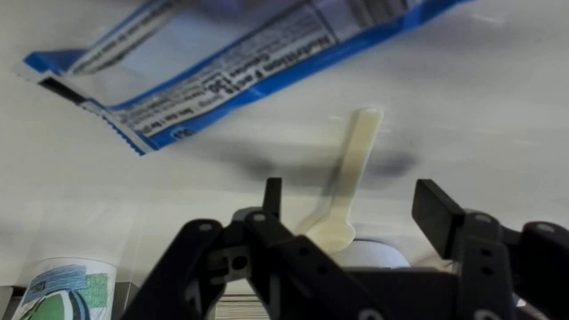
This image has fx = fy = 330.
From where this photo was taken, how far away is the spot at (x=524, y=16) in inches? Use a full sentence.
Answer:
The distance from the camera to the spot at (x=524, y=16) is 3.8 inches.
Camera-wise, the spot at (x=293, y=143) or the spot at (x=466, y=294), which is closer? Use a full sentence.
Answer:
In the comparison between the spot at (x=293, y=143) and the spot at (x=466, y=294), the closer to the camera is the spot at (x=466, y=294).
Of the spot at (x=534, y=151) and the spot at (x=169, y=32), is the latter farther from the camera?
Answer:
nope
